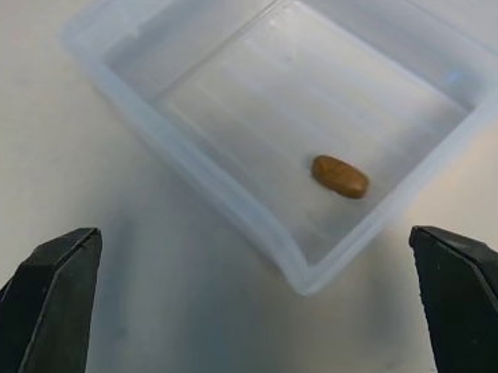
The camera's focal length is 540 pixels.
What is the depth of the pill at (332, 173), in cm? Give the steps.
Real span: about 2.1 cm
Edge pixels: (310, 162), (367, 191)
Span in pixels = sqrt((367 - 310)^2 + (191 - 162)^2) = 64 px
Distance = focal length * real span / span in pixels = 540 * 2.1 / 64 = 17.7 cm
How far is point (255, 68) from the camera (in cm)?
20.8
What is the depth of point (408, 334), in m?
0.157
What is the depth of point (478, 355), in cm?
9.4
